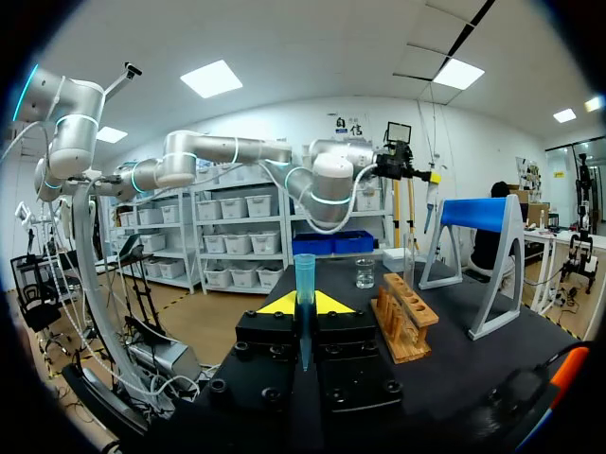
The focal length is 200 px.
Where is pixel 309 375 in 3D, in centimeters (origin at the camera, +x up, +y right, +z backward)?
(-25.1, 0.4, -25.4)

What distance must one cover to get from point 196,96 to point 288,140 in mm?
1473

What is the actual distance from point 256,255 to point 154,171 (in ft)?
5.72

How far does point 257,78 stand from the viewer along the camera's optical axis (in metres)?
1.89

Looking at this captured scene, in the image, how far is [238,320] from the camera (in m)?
1.71

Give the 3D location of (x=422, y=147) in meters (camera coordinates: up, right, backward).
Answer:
(1.061, 1.669, -2.388)

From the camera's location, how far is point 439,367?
201 mm

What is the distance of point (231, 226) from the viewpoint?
2.67 meters

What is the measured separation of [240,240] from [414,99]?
10.504 feet

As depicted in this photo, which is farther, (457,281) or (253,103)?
(253,103)

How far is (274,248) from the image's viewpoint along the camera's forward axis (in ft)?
7.00

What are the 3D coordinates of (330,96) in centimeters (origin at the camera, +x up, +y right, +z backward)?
(179.0, 34.8, -247.9)

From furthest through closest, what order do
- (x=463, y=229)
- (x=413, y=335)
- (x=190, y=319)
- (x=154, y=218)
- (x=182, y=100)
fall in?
1. (x=154, y=218)
2. (x=463, y=229)
3. (x=182, y=100)
4. (x=190, y=319)
5. (x=413, y=335)

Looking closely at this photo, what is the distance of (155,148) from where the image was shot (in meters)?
2.81

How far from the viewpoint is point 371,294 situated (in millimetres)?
544

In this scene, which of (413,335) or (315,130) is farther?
(315,130)

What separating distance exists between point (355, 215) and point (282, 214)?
759mm

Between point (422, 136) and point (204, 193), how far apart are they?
330.2 centimetres

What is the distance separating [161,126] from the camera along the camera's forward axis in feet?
8.10

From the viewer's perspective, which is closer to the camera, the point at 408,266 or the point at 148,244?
the point at 408,266

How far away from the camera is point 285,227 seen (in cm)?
210.0

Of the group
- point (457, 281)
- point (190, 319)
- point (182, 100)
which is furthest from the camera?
point (182, 100)

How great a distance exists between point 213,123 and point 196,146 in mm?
2723
